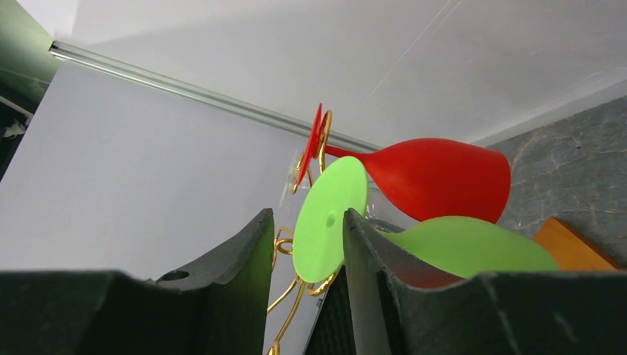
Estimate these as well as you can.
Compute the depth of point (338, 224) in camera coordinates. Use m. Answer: Point (338, 224) appears at a camera distance of 0.17 meters.
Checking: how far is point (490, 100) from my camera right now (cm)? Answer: In this image, the depth of point (490, 100) is roughly 52 centimeters.
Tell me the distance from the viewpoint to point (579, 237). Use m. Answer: From the viewpoint of this photo, point (579, 237) is 0.36 meters away.
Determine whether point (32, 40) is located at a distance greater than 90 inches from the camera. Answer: No.
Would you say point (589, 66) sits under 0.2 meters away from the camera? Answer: No.
